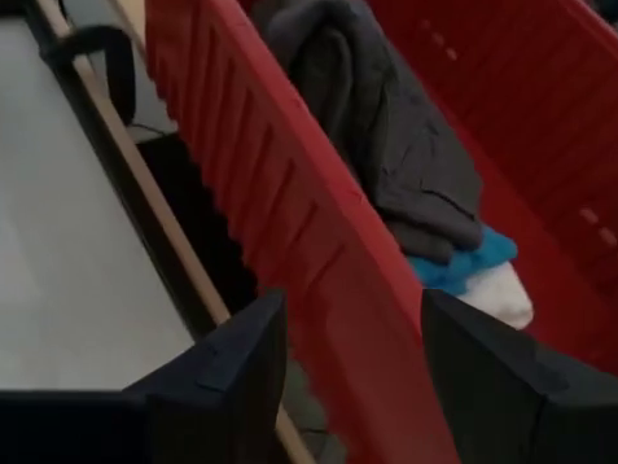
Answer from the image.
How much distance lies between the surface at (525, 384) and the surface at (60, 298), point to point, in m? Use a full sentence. The actual distance between the surface at (525, 384) and the surface at (60, 298) is close to 0.39 metres.
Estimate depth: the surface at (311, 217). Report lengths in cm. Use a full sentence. From the lens, the surface at (311, 217) is about 23 centimetres away.
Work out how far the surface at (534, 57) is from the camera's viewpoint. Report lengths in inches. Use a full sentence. Measured from the camera, the surface at (534, 57) is 15 inches away.
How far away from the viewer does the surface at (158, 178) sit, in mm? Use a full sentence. The surface at (158, 178) is at a depth of 442 millimetres.
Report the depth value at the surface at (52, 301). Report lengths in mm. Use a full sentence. The depth of the surface at (52, 301) is 361 millimetres.
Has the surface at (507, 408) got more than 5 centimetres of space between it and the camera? yes
